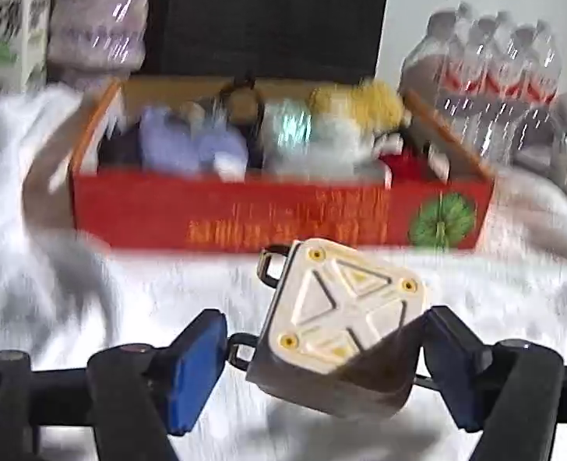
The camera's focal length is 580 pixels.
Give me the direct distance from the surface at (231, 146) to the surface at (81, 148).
Taking depth into account, the surface at (231, 146) and the surface at (81, 148) are 130 mm apart.
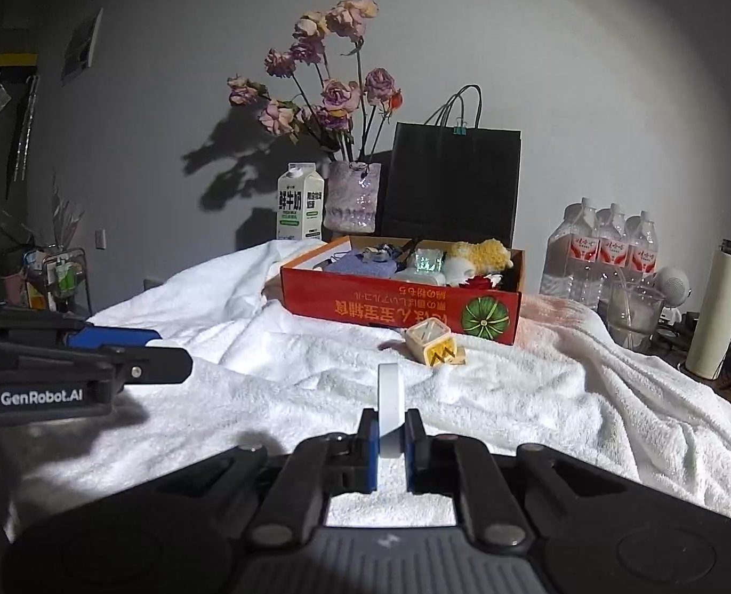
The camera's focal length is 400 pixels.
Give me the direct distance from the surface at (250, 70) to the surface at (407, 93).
Taking depth into account, the surface at (250, 70) and the surface at (407, 93) are 474 mm apart.
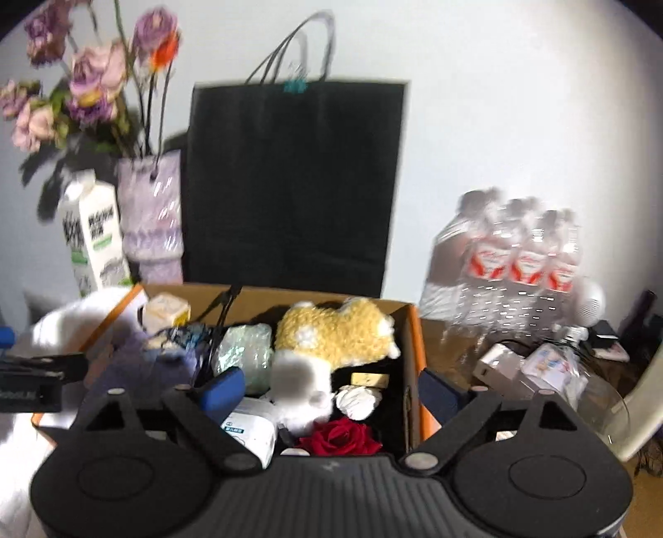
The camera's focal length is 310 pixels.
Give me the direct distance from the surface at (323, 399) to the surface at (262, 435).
Taking depth into account, the surface at (323, 399) and the surface at (262, 435) are 55 mm apart.
